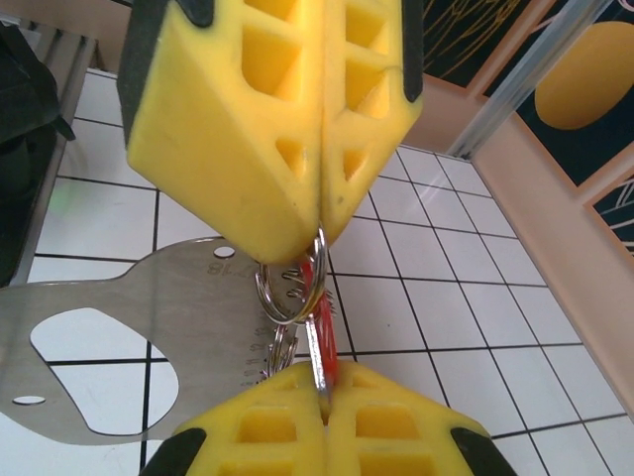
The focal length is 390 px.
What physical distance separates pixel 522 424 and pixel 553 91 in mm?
591

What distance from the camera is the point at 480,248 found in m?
0.631

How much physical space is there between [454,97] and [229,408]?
820 millimetres

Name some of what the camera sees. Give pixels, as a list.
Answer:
- red-headed key (319,322)
- keyring (320,285)

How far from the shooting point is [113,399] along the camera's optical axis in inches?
11.75

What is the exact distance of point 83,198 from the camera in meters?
0.396

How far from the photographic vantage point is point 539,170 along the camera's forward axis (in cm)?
72.3

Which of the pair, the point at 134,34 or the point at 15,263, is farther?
the point at 15,263

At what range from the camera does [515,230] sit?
71.5cm

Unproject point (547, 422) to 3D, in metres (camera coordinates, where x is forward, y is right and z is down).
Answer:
(0.457, 0.272, 0.213)

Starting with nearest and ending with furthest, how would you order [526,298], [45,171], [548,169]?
[45,171] → [526,298] → [548,169]

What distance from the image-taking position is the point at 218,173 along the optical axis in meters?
0.064

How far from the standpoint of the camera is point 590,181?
2.095 ft

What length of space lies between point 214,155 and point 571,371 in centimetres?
62.3

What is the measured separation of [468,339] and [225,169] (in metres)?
0.493

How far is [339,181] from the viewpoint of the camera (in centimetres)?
6.7

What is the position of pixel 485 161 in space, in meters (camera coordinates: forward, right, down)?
(0.840, 0.365, -0.174)

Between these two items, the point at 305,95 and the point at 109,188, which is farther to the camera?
the point at 109,188
